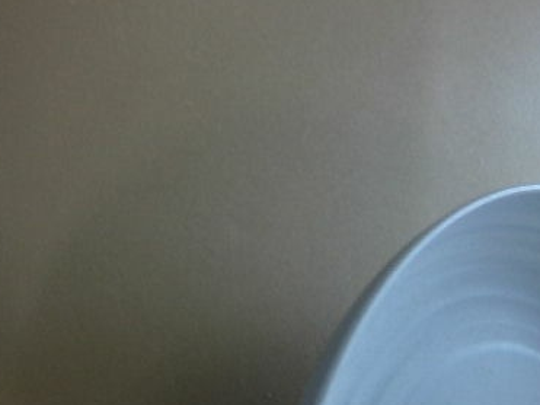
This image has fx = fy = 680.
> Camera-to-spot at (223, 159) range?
Depth: 22.5 centimetres.
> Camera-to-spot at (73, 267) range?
Depth: 19.3 centimetres.
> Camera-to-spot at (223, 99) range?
Depth: 22.9 centimetres.
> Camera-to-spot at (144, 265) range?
Depth: 20.4 centimetres.
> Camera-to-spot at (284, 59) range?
Depth: 24.5 centimetres.
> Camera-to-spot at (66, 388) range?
Depth: 18.6 centimetres.
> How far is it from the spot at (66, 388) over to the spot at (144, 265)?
~4.3 centimetres
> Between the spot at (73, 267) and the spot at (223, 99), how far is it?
It comes to 7.6 centimetres.
